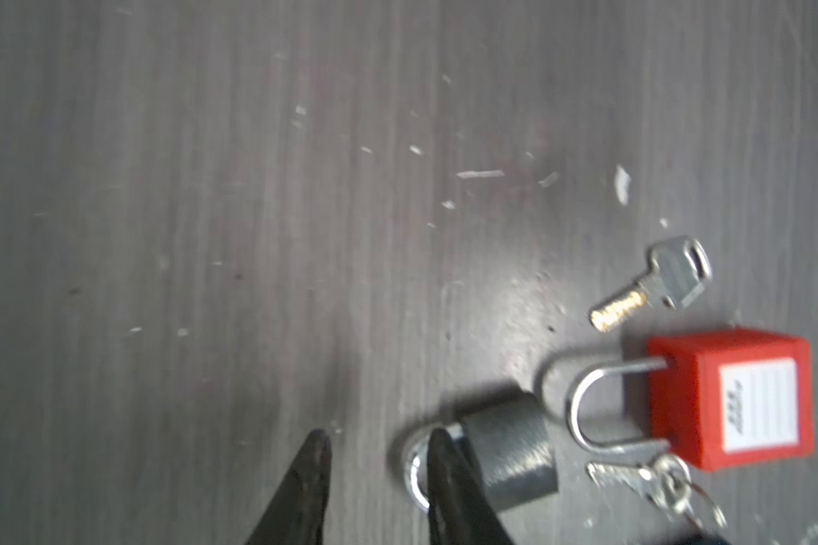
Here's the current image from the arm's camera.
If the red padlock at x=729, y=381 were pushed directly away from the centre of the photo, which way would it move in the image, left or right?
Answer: right
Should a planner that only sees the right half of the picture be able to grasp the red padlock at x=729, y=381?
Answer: yes
